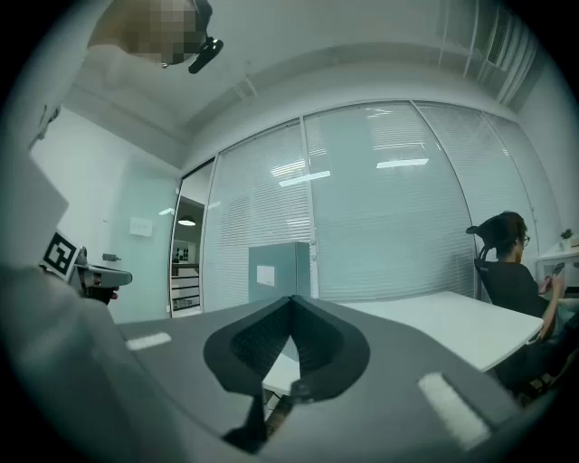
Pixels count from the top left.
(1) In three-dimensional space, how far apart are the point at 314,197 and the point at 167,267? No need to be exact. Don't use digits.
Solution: Two hundred three centimetres
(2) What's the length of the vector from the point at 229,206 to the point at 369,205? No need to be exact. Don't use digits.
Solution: One hundred twelve centimetres
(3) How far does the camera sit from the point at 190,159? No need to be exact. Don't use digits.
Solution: One hundred sixty-nine centimetres
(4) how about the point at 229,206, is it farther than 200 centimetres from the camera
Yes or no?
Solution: No
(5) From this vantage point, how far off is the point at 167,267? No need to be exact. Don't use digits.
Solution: One hundred forty-three centimetres
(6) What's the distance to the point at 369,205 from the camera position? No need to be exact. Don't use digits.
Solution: Seventy-five centimetres
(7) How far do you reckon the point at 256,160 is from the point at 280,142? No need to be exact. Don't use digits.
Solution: Twenty-eight centimetres
